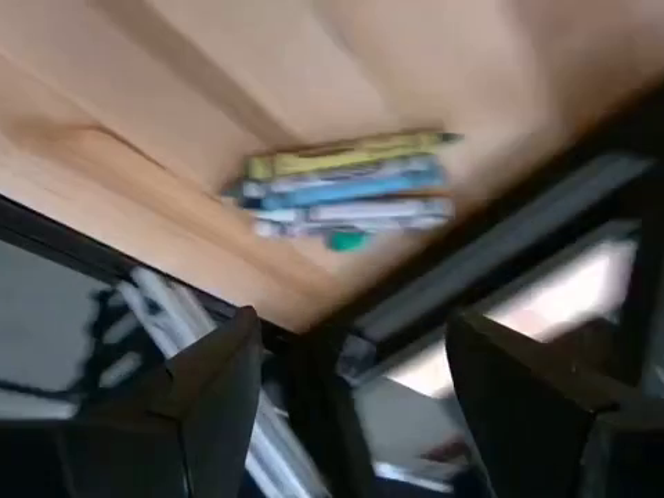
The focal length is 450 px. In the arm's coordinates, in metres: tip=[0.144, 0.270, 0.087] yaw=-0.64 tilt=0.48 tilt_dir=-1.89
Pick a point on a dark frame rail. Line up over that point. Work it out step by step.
Dark frame rail: pixel (504, 249)
Going straight down, the gripper lands at: (303, 110)
Offset right in the picture ≈ 0.106 m
Offset up in the picture ≈ -0.086 m
Picture right, in the arm's axes = (cos(yaw), sin(yaw)) = (cos(-0.64), sin(-0.64)) = (0.802, -0.597)
Picture up, in the arm's axes = (-sin(yaw), cos(yaw)) = (0.597, 0.802)
Move = offset right · picture right + offset up · picture up = 0.106 · (0.802, -0.597) + (-0.086) · (0.597, 0.802) = (0.034, -0.132) m
New position = tip + move = (0.144, 0.270) + (0.034, -0.132) = (0.178, 0.138) m
Length of the move = √(0.034² + (-0.132)²) = 0.136 m
Lined up before the move (within 0.02 m)? 0.136 ≥ 0.02, so no
